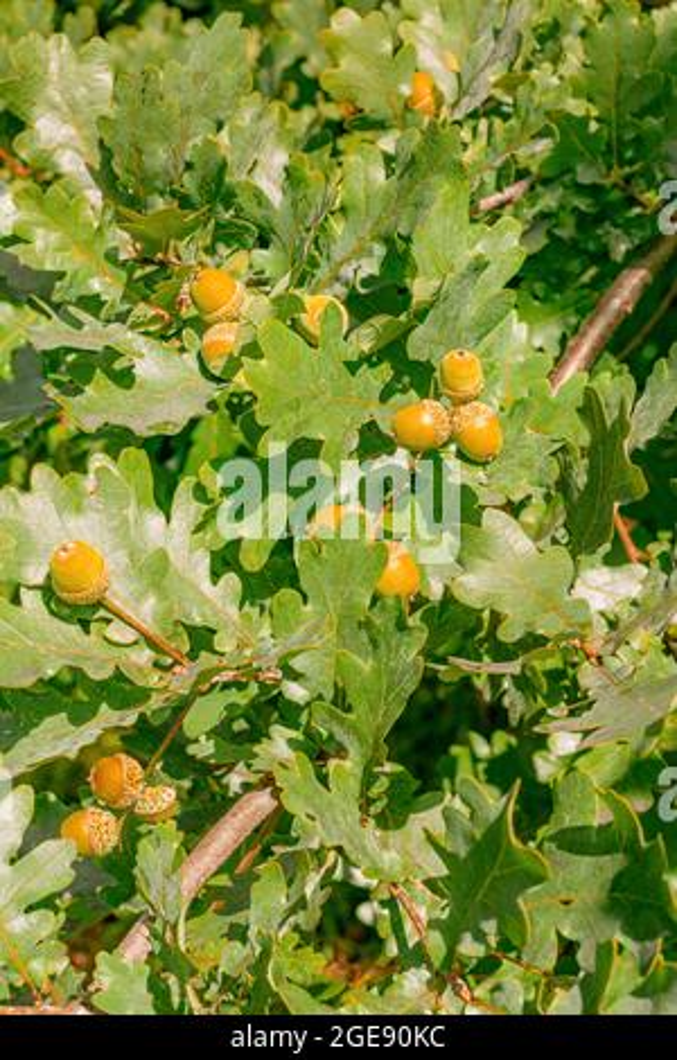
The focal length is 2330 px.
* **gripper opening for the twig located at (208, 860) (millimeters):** 9
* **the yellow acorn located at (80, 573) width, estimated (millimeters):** 17
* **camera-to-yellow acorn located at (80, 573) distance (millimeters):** 689
